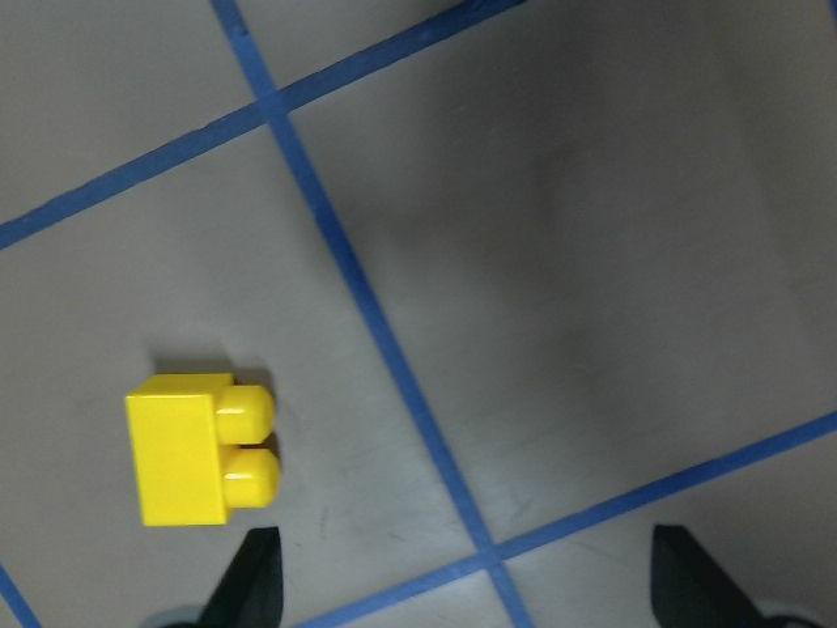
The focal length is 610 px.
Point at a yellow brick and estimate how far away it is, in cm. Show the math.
Position in the image: (196, 452)
Edges: (197, 371), (210, 525)
Size in pixels = sqrt((210 - 197)^2 + (525 - 371)^2) = 155 px
True size: about 6.9 cm
Distance from the camera = focal length * true size / size in pixels = 610 * 6.9 / 155 = 27.2 cm
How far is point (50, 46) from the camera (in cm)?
25.7
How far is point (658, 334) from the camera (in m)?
0.281
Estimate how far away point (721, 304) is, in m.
0.278
